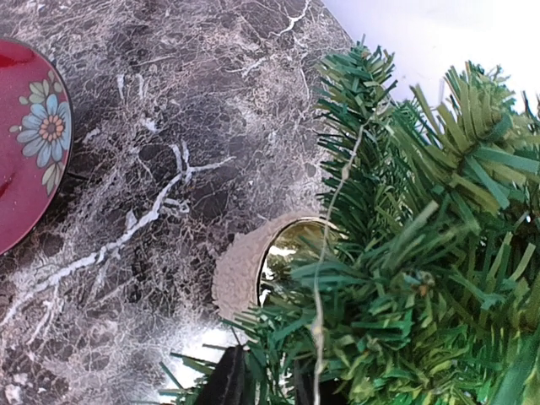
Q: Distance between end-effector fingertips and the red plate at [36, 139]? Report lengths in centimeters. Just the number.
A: 18.7
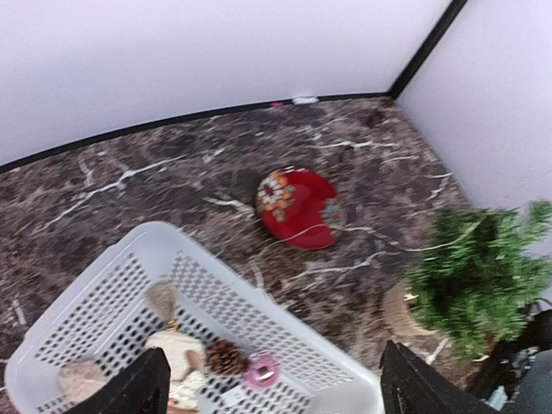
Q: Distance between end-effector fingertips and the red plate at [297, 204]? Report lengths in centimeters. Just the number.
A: 40.9
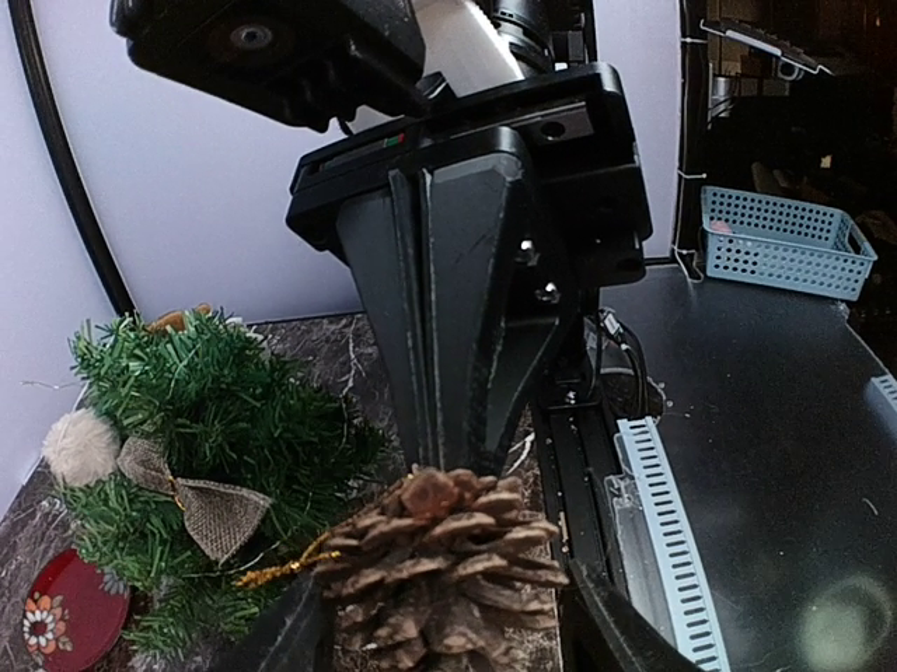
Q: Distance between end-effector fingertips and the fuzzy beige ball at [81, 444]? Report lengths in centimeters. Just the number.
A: 24.6
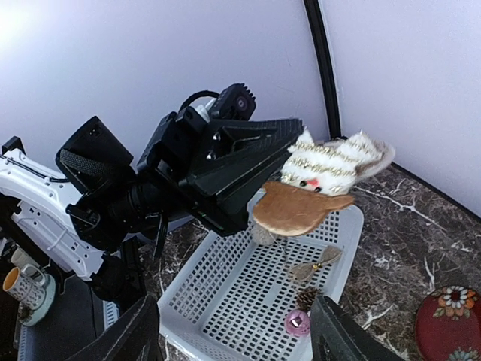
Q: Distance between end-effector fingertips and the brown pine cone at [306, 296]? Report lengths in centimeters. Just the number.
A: 35.0
